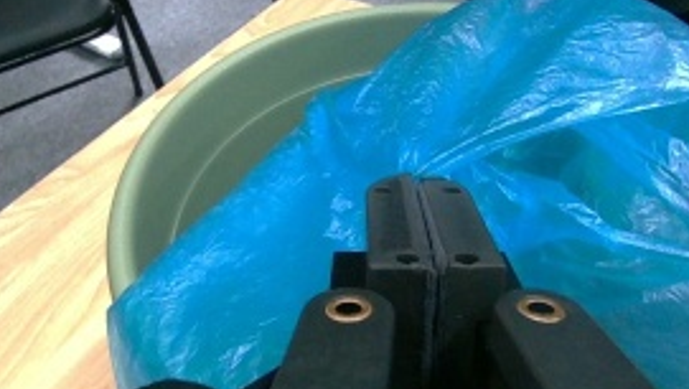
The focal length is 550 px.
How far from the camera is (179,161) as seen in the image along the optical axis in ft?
0.72

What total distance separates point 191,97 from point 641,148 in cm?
16.3

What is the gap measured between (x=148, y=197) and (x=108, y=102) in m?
1.49

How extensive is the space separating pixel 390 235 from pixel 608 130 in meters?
0.08

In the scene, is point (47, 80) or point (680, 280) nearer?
point (680, 280)

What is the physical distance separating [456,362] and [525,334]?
17mm

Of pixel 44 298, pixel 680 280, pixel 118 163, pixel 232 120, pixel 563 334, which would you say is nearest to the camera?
pixel 563 334

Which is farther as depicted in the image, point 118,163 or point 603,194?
point 118,163

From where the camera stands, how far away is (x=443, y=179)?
11.8cm

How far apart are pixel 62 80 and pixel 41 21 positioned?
0.67m

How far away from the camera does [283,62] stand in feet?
0.82

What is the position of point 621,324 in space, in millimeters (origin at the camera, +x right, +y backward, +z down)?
(55, -107, 26)

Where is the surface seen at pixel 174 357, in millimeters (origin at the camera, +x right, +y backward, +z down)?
(-34, -111, 33)

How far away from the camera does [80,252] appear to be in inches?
16.69

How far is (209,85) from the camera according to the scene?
0.23 m

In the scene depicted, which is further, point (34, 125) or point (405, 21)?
point (34, 125)

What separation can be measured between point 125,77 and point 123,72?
31mm

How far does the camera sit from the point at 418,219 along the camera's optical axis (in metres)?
0.10

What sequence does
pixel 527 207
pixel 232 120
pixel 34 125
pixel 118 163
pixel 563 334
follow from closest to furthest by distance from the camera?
pixel 563 334, pixel 527 207, pixel 232 120, pixel 118 163, pixel 34 125

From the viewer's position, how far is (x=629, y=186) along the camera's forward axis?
5.21 inches

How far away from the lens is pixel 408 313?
0.08 m

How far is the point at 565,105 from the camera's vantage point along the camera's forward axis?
0.15 m

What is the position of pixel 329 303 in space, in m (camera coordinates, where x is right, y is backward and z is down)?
(-0.002, -0.073, 0.015)
